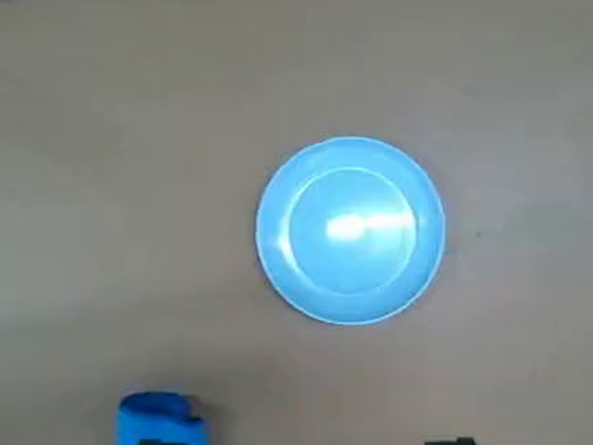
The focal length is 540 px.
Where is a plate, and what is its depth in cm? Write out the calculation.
Position in the image: (349, 216)
Opposite edges: (257, 230), (444, 230)
Size in pixels = 444 - 257 = 187 px
Real size ≈ 19.7 cm
Distance = focal length * real size / size in pixels = 540 * 19.7 / 187 = 56.9 cm
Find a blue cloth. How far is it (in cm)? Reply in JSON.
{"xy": [150, 415], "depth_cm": 57.0}
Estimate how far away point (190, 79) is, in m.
0.58
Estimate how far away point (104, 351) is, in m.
0.60
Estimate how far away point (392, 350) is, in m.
0.60
